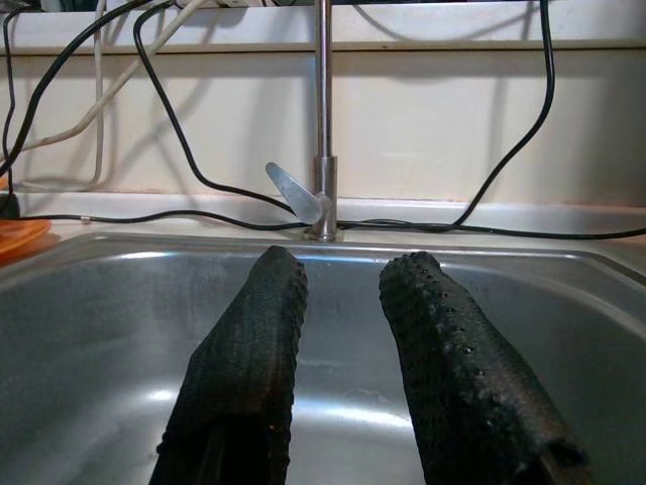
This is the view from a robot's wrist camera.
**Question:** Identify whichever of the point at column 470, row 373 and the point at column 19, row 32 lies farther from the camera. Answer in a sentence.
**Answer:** Comparing how far the point at column 470, row 373 and the point at column 19, row 32 are from the camera, the farther is the point at column 19, row 32.

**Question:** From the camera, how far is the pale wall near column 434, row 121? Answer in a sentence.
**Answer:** The pale wall near column 434, row 121 appears at a camera distance of 452 mm.

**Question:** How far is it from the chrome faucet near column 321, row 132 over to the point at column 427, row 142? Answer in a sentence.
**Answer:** As the crow flies, the chrome faucet near column 321, row 132 to the point at column 427, row 142 is 129 mm.

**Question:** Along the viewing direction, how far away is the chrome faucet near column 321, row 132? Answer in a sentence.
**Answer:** The distance between the lens and the chrome faucet near column 321, row 132 is 410 mm.

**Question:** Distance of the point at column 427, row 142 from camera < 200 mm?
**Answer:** Nope.

